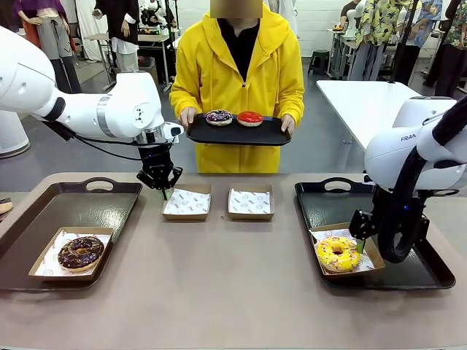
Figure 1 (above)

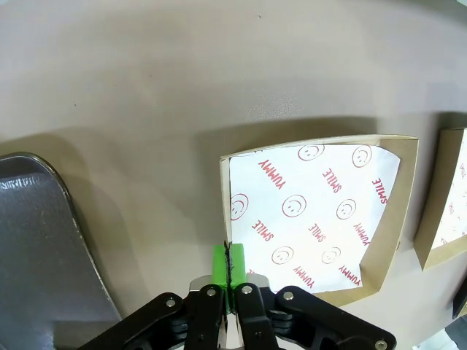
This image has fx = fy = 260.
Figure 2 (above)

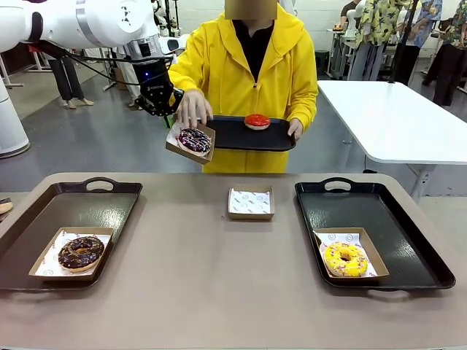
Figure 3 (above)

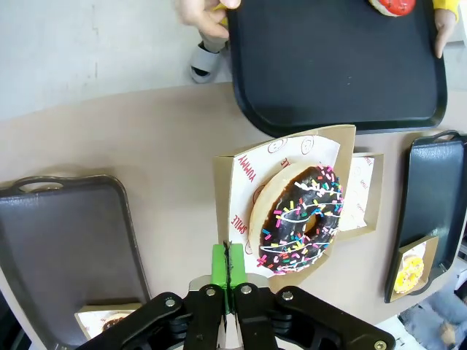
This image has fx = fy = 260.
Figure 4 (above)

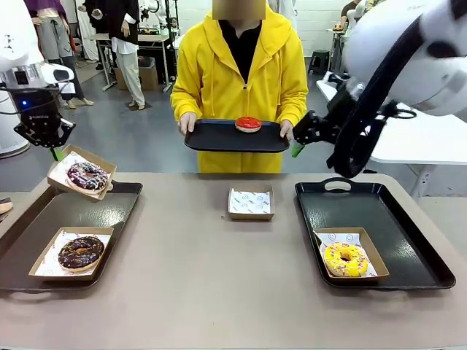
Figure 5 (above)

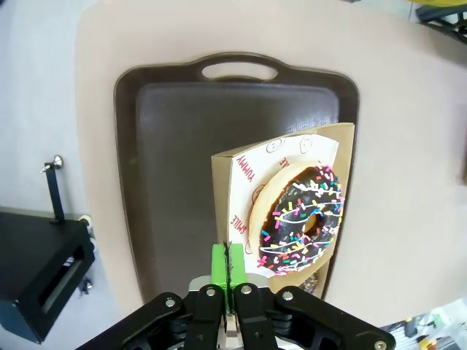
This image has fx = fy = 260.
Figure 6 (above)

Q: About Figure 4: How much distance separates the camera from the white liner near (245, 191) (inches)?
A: 6.3 in
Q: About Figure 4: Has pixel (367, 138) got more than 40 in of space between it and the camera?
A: no
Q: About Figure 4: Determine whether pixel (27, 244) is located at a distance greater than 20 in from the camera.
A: no
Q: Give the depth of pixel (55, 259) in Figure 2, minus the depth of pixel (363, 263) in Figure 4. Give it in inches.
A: -12.3 in
